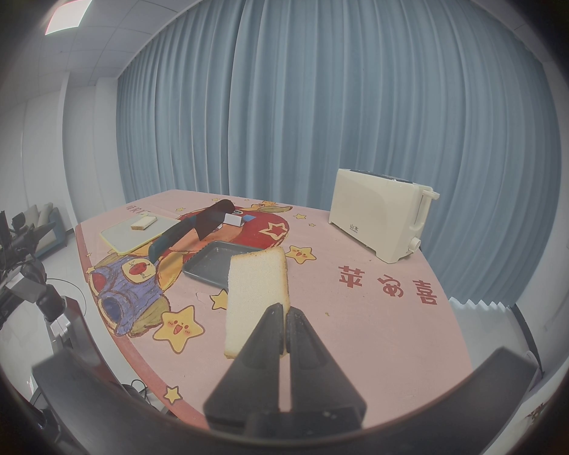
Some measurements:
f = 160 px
The estimated depth of the point at 197,108 from the camera is 106.8 cm.
The estimated depth of the point at 326,278 from the camera is 24.7 cm.
The estimated depth of the point at 266,89 from the camera is 85.5 cm.
The estimated depth of the point at 316,282 from the camera is 23.7 cm.
